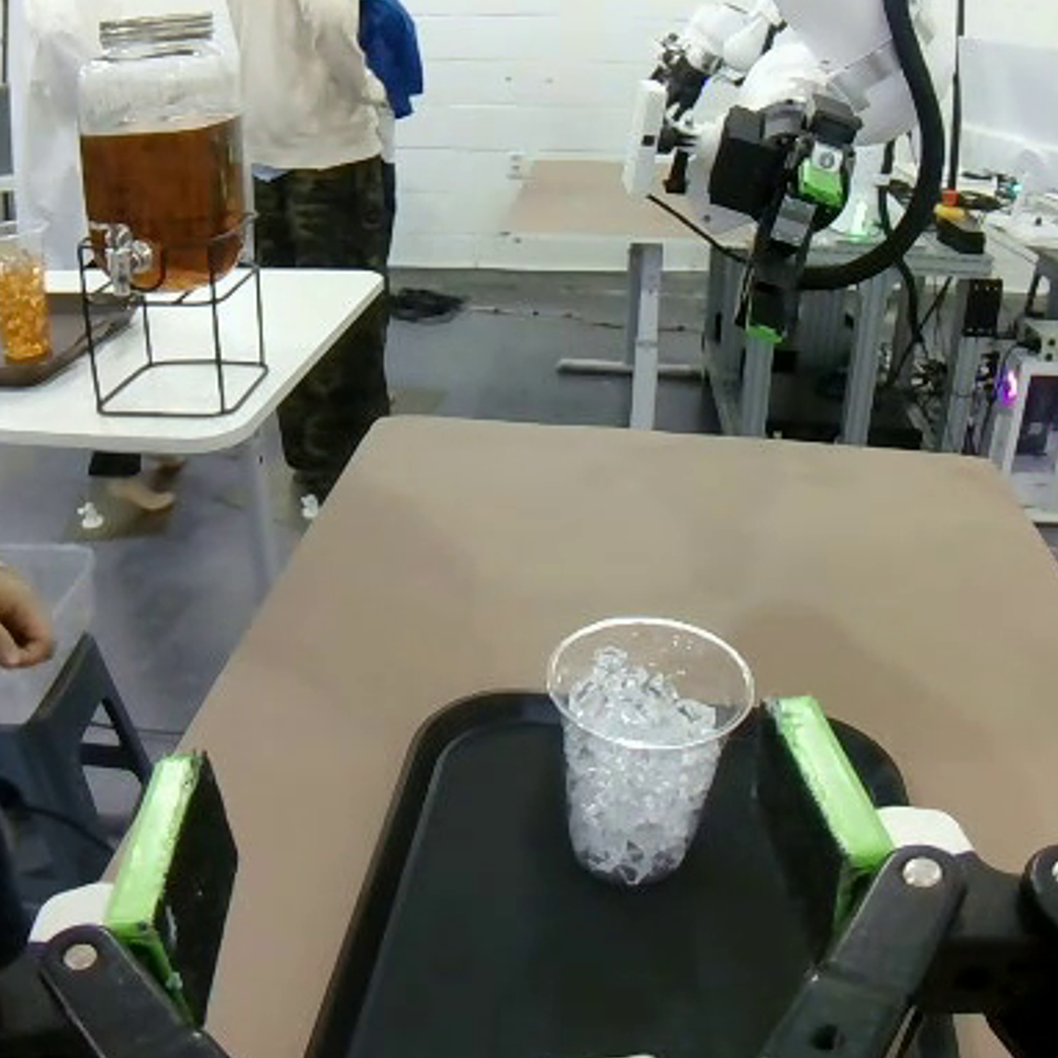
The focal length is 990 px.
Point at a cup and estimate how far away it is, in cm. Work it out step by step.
Pixel: (653, 691)
Endpoints: (575, 853), (677, 623)
Apparent size = sqrt((677 - 575)**2 + (853 - 623)**2) = 252 px
True size ~ 12.0 cm
Depth = focal length * true size / apparent size = 990 * 12.0 / 252 = 47.1 cm
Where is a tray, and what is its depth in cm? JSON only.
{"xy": [493, 959], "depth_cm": 40.7}
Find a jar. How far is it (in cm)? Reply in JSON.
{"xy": [161, 145], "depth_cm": 80.1}
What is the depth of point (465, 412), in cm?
313.5
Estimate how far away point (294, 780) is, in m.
0.510
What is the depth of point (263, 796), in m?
0.497
